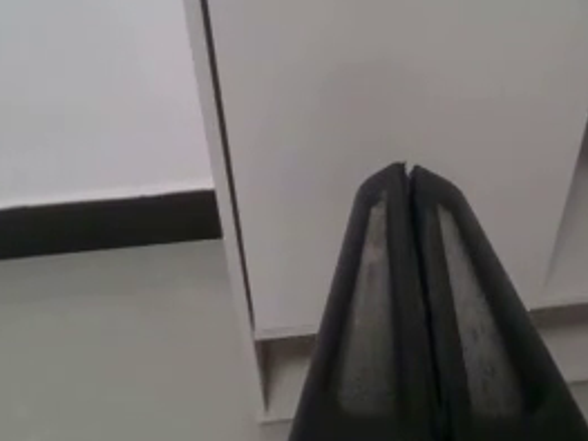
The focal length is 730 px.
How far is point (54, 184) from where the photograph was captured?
887mm

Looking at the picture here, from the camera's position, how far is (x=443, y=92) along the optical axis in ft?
1.581

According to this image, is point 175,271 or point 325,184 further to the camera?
point 175,271

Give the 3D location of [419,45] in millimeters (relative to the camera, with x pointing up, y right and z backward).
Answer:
(109, 79, -454)

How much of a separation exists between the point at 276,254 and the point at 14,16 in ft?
1.286

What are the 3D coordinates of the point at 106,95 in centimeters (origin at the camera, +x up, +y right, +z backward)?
(13.6, -20.2, -81.4)

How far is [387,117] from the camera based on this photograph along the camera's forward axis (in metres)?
0.490

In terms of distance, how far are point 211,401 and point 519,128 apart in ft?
1.486

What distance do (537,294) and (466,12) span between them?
1.029ft

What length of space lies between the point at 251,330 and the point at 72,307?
13.77 inches

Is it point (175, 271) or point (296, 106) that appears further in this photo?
point (175, 271)

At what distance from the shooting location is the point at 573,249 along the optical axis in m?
0.713

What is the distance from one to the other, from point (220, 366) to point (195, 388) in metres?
0.037

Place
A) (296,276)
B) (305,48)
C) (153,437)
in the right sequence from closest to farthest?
(305,48) → (296,276) → (153,437)

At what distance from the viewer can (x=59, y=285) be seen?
91.0 centimetres

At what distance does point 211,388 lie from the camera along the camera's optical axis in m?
0.802

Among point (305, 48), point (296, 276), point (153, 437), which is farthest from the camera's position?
point (153, 437)

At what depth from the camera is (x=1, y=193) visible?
890 mm

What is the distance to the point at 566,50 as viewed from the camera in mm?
473

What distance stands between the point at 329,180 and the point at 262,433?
1.156ft

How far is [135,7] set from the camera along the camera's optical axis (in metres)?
0.748

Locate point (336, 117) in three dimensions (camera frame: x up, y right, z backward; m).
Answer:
(0.068, 0.029, -0.483)
